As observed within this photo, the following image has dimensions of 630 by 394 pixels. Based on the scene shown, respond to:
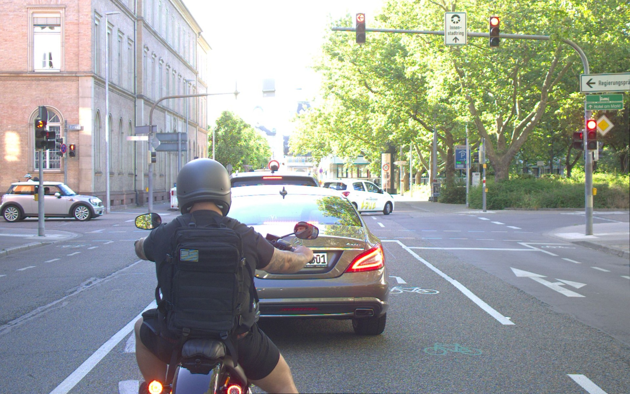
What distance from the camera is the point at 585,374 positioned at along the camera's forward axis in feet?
29.1

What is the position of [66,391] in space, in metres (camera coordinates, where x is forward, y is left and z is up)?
(8.18, 1.79, -1.43)

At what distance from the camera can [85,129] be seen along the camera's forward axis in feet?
159

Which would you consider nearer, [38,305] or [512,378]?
[512,378]

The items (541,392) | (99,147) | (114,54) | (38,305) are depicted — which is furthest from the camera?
(114,54)

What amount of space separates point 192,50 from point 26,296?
6611 cm

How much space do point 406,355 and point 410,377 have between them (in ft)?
3.76

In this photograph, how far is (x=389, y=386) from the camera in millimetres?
8349

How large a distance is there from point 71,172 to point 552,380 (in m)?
41.7

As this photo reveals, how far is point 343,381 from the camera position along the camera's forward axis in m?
8.50

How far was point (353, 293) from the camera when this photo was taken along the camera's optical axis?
379 inches

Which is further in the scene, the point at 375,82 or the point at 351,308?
the point at 375,82

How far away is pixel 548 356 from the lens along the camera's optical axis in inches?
385

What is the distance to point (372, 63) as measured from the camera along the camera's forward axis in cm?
7429

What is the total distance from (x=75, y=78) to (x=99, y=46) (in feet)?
5.66

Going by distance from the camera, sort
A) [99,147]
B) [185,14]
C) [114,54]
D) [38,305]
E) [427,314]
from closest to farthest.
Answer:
[427,314]
[38,305]
[99,147]
[114,54]
[185,14]

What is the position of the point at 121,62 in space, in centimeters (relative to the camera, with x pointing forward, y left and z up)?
(5382, 918, 622)

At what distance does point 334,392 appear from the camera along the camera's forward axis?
26.6 feet

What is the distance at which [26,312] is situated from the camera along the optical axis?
13.3 meters

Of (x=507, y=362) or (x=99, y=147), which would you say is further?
(x=99, y=147)

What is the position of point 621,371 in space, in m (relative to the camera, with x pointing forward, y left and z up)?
(9.04, -2.48, -1.43)

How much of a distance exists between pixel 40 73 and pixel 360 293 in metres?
40.9

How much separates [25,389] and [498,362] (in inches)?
150
